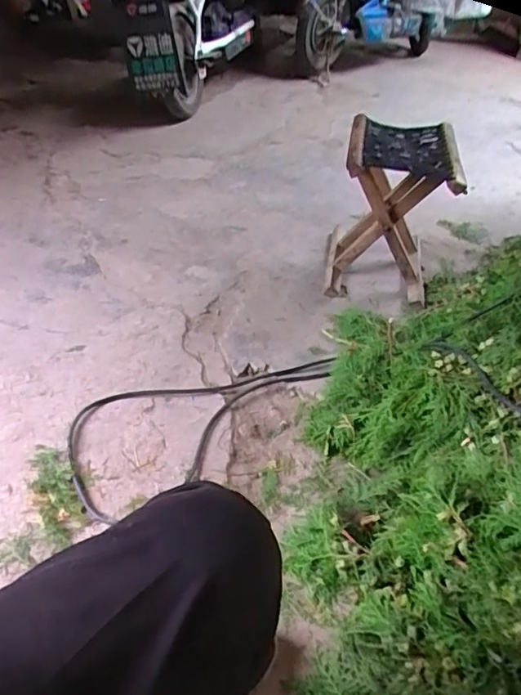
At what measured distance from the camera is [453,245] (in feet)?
4.78

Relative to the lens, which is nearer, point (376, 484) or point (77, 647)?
point (77, 647)

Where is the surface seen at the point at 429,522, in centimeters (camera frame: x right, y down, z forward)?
(23.4, 24.3, 71.9)

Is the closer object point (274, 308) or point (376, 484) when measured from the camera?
point (376, 484)

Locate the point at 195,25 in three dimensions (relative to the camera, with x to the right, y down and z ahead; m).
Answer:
(-0.283, -1.403, 2.259)

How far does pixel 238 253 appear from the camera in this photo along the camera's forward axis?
4.534 ft

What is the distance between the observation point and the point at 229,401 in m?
0.98

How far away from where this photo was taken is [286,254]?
143.1 centimetres

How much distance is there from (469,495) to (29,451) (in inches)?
27.19

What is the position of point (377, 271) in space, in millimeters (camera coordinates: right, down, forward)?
(304, -196, 1343)

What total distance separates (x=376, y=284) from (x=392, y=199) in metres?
0.21

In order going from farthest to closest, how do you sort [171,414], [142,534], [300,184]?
[300,184] > [171,414] > [142,534]

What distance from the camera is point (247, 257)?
1.39m

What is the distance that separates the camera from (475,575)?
2.055 ft

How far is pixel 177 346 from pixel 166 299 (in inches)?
6.38

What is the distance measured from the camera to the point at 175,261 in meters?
1.31

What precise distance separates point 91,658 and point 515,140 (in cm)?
249.0

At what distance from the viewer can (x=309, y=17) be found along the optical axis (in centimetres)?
248.6

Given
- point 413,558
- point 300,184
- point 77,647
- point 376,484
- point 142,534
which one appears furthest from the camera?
point 300,184

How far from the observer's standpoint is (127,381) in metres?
0.99

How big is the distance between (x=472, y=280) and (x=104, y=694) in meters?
1.23

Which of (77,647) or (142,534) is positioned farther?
(142,534)

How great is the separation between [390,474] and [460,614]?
0.926ft
